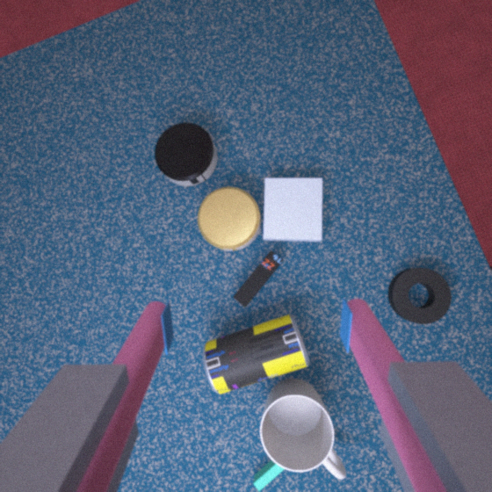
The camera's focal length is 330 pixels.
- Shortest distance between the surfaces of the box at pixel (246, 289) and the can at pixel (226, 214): 29 millimeters
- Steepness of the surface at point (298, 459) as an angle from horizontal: 88°
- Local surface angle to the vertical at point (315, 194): 90°
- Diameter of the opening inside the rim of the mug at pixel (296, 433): 78 millimeters
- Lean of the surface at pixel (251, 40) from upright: 90°
